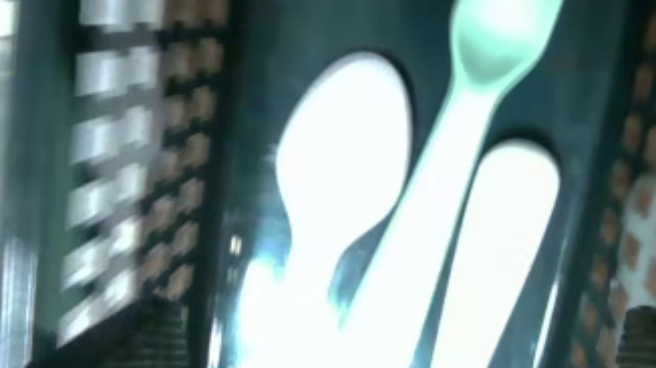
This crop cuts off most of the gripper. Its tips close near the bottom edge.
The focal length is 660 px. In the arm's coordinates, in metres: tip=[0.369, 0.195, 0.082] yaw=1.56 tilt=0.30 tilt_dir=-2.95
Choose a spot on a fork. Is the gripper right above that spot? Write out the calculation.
Fork: at (508, 7)
Going straight down, the gripper lands at: (415, 204)
Gap right in the picture ≈ 0.023 m
Gap up in the picture ≈ 0.051 m
Picture right, in the arm's axes = (cos(yaw), sin(yaw)) = (cos(1.56), sin(1.56)) = (0.011, 1.000)
Picture up, in the arm's axes = (-sin(yaw), cos(yaw)) = (-1.000, 0.011)
Move = gap right · picture right + gap up · picture up = 0.023 · (0.011, 1.000) + 0.051 · (-1.000, 0.011) = (-0.051, 0.024) m
Target = tip + move = (0.369, 0.195) + (-0.051, 0.024) = (0.318, 0.219) m
Length of the move = √((-0.051)² + 0.024²) = 0.056 m
Lined up (within 0.02 m)? 0.056 ≥ 0.02, so no
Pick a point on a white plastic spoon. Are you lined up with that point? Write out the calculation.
White plastic spoon: at (347, 137)
Going straight down, the gripper lands at: (415, 204)
Gap right in the picture ≈ -0.018 m
Gap up in the picture ≈ 0.017 m
Picture right, in the arm's axes = (cos(yaw), sin(yaw)) = (cos(1.56), sin(1.56)) = (0.011, 1.000)
Picture up, in the arm's axes = (-sin(yaw), cos(yaw)) = (-1.000, 0.011)
Move = gap right · picture right + gap up · picture up = -0.018 · (0.011, 1.000) + 0.017 · (-1.000, 0.011) = (-0.017, -0.018) m
Target = tip + move = (0.369, 0.195) + (-0.017, -0.018) = (0.352, 0.177) m
Length of the move = √((-0.017)² + (-0.018)²) = 0.025 m
Lined up (within 0.02 m)? 0.025 ≥ 0.02, so no
